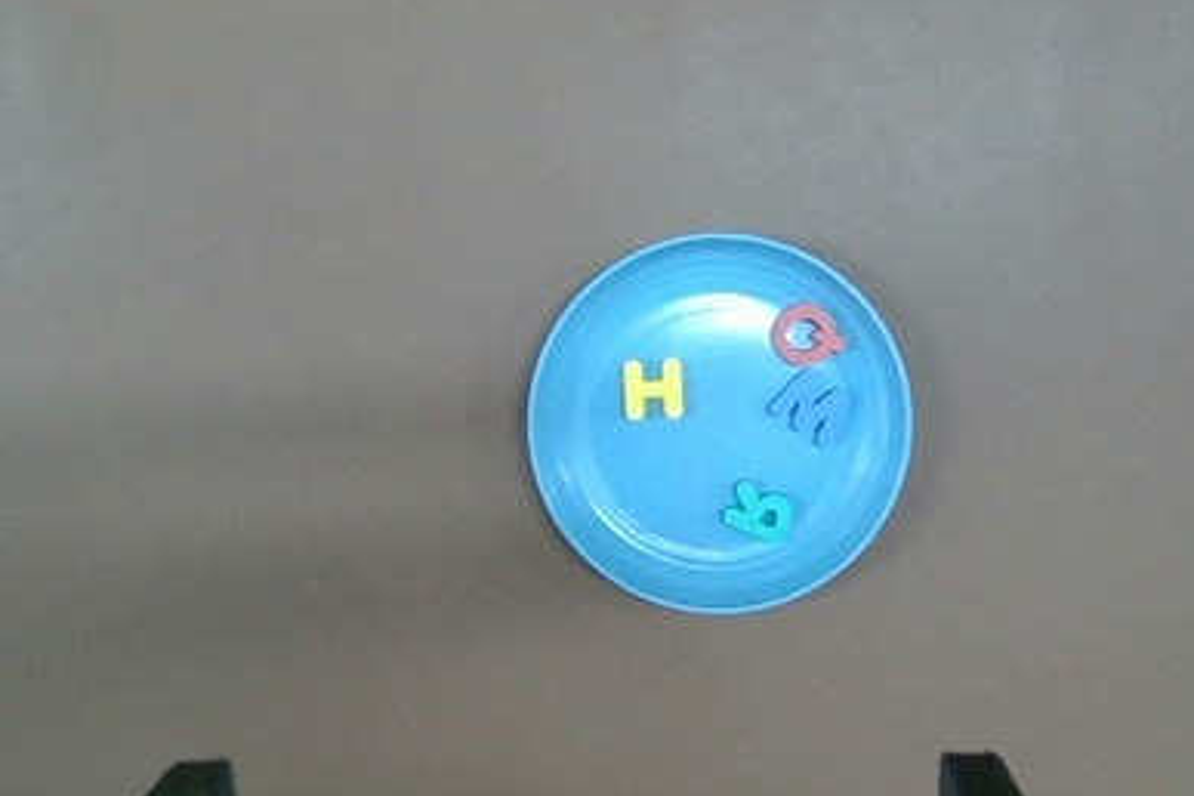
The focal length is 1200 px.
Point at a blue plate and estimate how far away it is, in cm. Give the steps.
Position in the image: (603, 495)
Edges: (526, 424), (911, 424)
Size in the image = 911 - 526 = 385 px
Physical size: about 19.9 cm
Distance from the camera = focal length * physical size / size in the image = 1200 * 19.9 / 385 = 62.0 cm
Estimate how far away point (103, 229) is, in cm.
63.7
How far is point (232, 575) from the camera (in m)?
0.650
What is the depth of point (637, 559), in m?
0.631
